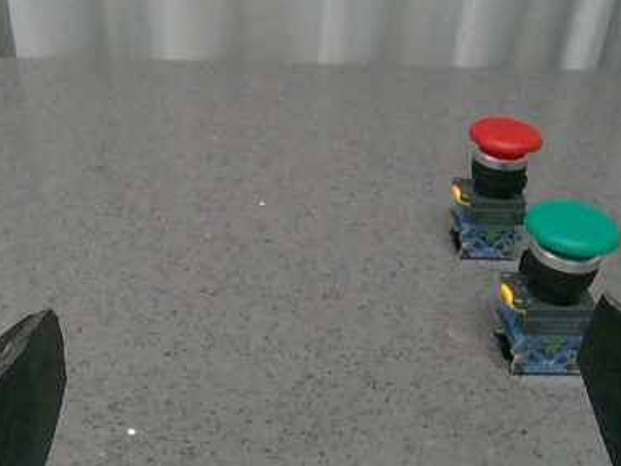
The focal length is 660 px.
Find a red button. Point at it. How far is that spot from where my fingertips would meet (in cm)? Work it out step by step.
Where the fingertips would meet: pixel (318, 307), depth: about 10.2 cm
Red button: pixel (505, 138), depth: about 34.7 cm
Forward = object depth - fingertip depth = 34.7 - 10.2 = 24.5 cm
Right of the fingertips: about 12.5 cm
Down from the fingertips: about -4.5 cm
Distance = sqrt(forward^2 + right^2 + down^2) = sqrt(24.5^2 + 12.5^2 + (-4.5)^2) = 27.9 cm
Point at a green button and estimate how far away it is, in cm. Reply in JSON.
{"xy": [571, 228], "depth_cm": 27.4}
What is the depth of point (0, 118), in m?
0.549
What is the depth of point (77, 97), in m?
0.597
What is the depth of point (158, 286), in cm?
35.5
